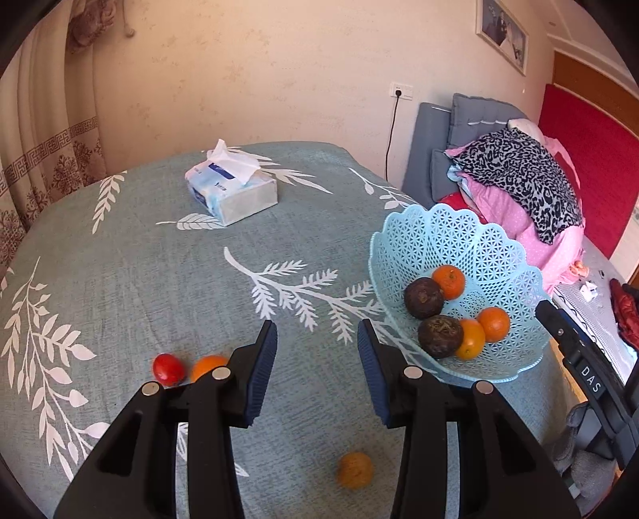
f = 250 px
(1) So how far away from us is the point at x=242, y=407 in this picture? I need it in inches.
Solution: about 2.6 in
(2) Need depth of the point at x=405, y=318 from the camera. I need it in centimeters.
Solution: about 22.2 cm
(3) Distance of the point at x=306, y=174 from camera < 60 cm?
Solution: yes
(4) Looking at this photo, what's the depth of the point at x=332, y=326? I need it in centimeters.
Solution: about 21.8 cm
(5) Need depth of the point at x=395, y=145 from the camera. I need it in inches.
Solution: about 53.0 in
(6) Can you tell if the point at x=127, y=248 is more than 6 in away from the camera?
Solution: yes
